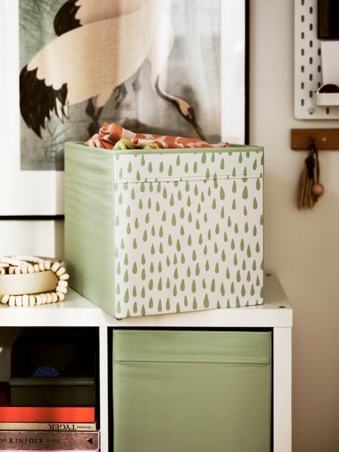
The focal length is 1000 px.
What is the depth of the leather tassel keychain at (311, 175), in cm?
234.8
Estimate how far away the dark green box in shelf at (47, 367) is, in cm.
221.6
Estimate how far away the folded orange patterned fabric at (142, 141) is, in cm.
211.0
